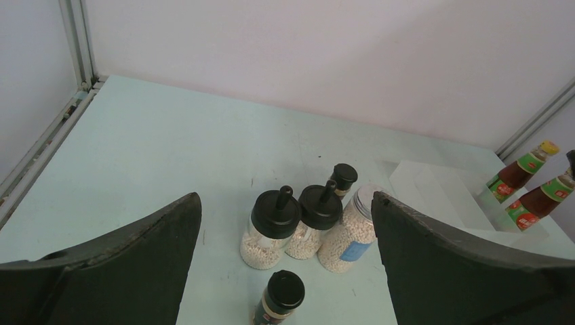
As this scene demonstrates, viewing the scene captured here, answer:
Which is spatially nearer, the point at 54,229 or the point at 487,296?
the point at 487,296

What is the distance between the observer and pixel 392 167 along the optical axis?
27.49 inches

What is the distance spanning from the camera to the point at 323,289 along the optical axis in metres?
0.428

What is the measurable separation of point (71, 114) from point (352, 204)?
57.4cm

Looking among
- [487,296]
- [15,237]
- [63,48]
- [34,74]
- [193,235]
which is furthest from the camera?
[63,48]

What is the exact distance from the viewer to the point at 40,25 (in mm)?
481

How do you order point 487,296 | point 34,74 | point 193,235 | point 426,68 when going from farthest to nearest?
point 426,68 → point 34,74 → point 193,235 → point 487,296

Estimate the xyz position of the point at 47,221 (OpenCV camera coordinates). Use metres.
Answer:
(-0.320, 0.077, 0.382)

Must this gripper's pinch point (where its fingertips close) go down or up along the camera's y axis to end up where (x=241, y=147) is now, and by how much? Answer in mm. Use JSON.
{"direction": "up", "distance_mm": 50}

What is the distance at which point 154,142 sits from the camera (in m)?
0.536

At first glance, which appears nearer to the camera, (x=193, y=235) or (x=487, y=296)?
(x=487, y=296)

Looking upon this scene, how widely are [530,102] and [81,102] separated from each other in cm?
113.7

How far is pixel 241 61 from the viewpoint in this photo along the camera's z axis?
65.6 centimetres

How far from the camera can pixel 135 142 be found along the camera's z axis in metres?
0.523

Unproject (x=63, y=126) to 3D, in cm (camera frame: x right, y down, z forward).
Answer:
(-42.8, -7.1, 54.7)

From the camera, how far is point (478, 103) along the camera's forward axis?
802mm

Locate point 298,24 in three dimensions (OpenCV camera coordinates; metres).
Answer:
(0.019, -0.294, 0.613)

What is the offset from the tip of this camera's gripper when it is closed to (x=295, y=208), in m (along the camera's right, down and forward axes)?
(0.010, 0.040, 0.227)

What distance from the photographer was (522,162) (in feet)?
1.962

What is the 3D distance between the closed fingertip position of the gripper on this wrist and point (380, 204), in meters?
0.046

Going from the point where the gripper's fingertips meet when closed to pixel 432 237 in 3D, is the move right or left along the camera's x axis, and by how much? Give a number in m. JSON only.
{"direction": "right", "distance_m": 0.045}

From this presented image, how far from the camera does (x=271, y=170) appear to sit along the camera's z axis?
573 millimetres

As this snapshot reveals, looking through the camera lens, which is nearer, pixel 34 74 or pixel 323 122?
pixel 34 74

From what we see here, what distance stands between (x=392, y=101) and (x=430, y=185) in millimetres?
242

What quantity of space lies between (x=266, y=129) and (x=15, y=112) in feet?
1.419

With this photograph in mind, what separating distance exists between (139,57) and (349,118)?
529 millimetres

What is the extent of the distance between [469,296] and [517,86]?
3.072 ft
